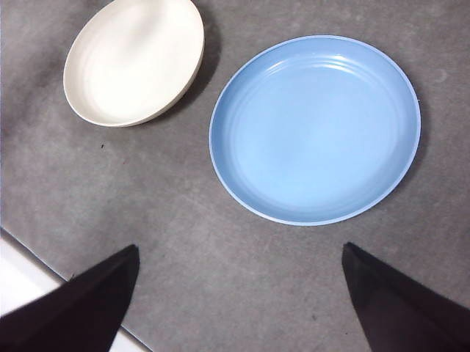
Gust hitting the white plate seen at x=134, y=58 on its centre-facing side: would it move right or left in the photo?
left
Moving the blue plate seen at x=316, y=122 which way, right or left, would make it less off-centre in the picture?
left
